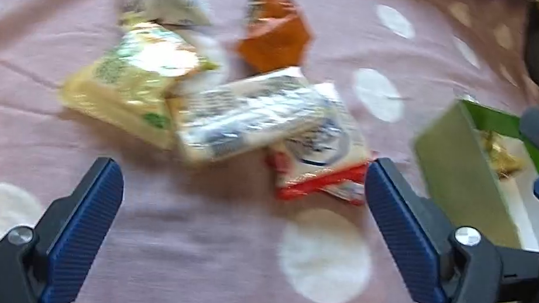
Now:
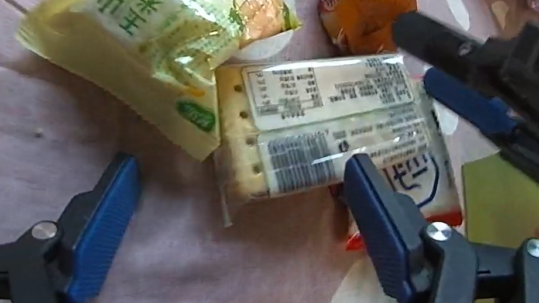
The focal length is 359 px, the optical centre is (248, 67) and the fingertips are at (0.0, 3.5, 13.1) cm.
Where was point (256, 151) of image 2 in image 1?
[195, 138]
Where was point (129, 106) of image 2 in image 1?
[121, 126]
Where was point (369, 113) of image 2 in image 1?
[271, 105]
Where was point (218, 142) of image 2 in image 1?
[171, 136]
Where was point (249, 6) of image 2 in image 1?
[175, 60]
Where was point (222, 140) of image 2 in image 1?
[174, 135]
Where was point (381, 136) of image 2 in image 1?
[282, 117]
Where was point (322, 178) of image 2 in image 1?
[239, 146]
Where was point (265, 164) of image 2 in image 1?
[202, 144]
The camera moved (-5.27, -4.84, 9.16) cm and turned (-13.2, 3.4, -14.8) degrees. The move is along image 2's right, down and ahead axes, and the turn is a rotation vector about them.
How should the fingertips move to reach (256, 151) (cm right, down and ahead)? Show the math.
Same point in image 1: (195, 138)
Lens distortion: small
With the camera's turn undone = (195, 138) rotated by (13.2, -3.4, 14.8) degrees = (168, 37)
Parallax in y = 37 - 151 = -114 px
Pixels from centre = 37 - 67 = -30 px
Depth = (focal length · move down - pixels from centre · move ahead) / parallax = (359 · (-4.84) - (-30) · 9.16) / (-114) = (-1737.56 - (-274.8)) / (-114) = -1462.76 / (-114) = 12.8 cm
Right of the camera = (x - centre x) · depth / focal length = (256 - 248) · 12.8 / 359 = 0.3 cm
Down from the camera = (y - centre y) · depth / focal length = (151 - 67) · 12.8 / 359 = 3.0 cm
From the fingertips = (right, down, depth) - fingertips = (0.3, 3.0, 12.8) - (0.0, 3.5, 13.1) = (0.3, -0.5, -0.3) cm
Between the fingers? yes
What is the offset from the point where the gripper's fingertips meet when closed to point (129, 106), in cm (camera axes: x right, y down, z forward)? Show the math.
Same point in image 1: (121, 126)
Lens distortion: small
With the camera's turn undone = (121, 126) rotated by (13.2, -3.4, 14.8) degrees = (96, 6)
Parallax in y = 6 - 106 = -100 px
Pixels from centre = 6 - 67 = -61 px
Depth = (focal length · move down - pixels from centre · move ahead) / parallax = (359 · (-4.84) - (-61) · 9.16) / (-100) = (-1737.56 - (-558.76)) / (-100) = -1178.8 / (-100) = 11.8 cm
Right of the camera ≈ -4.1 cm
Down from the camera ≈ 1.3 cm
From the fingertips = (right, down, depth) - fingertips = (-4.1, 1.3, 11.8) - (0.0, 3.5, 13.1) = (-4.1, -2.2, -1.3) cm
Between the fingers? no
